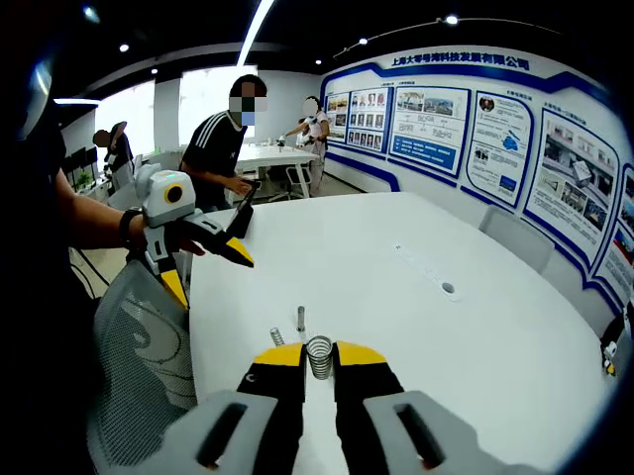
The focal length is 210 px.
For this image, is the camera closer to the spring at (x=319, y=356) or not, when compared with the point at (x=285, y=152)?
yes
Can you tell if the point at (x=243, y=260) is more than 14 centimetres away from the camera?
yes
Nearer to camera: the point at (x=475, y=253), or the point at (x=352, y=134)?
the point at (x=475, y=253)
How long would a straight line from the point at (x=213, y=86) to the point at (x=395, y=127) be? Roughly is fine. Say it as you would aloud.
three hundred eighty-one centimetres
